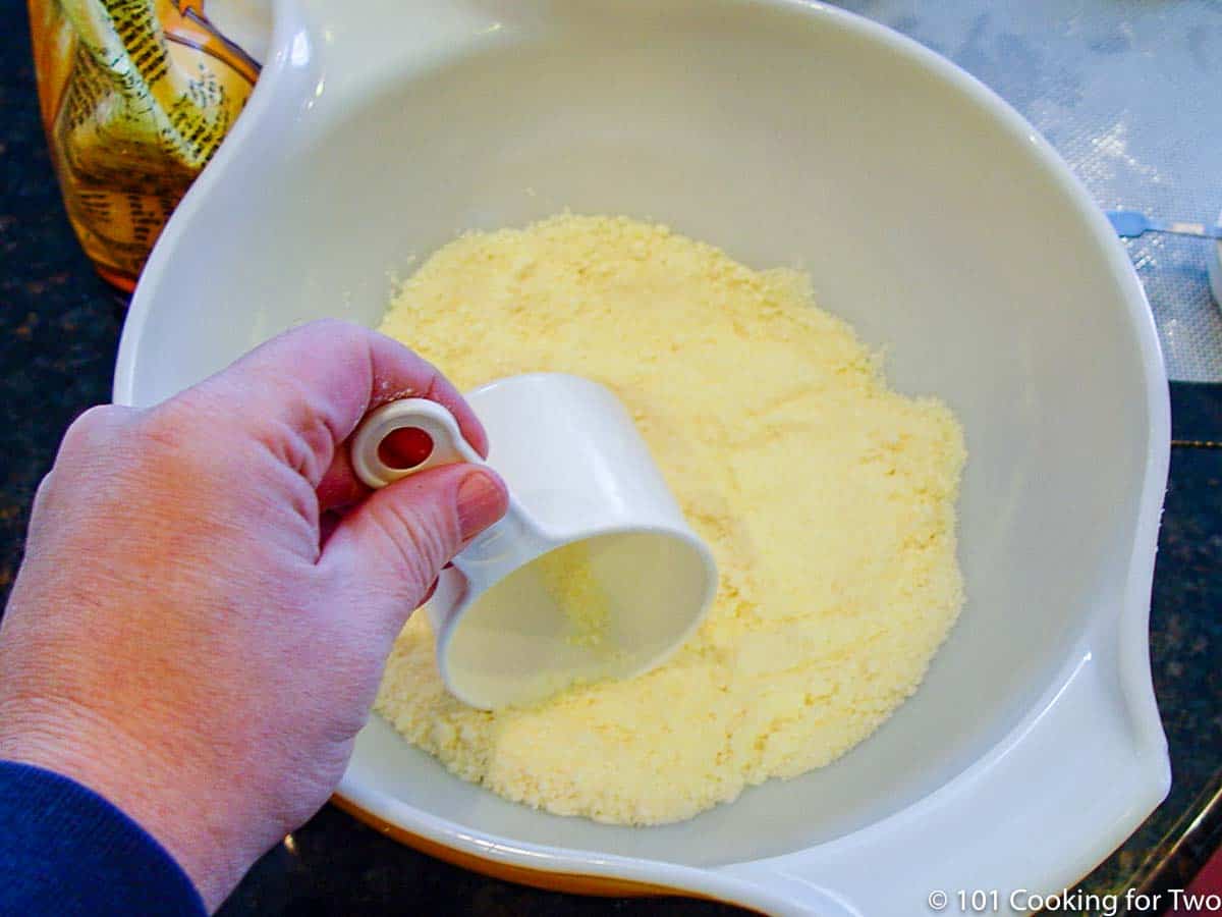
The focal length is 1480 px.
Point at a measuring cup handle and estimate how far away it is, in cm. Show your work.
Location: (445, 450)
Opposite edges: (374, 411), (531, 557)
Span in pixels = sqrt((531 - 374)^2 + (557 - 411)^2) = 214 px
Real span ≈ 5.0 cm
Depth = focal length * real span / span in pixels = 1480 * 5.0 / 214 = 34.6 cm
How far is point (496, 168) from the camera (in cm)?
49.2
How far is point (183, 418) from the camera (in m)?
0.30
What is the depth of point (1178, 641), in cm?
43.1
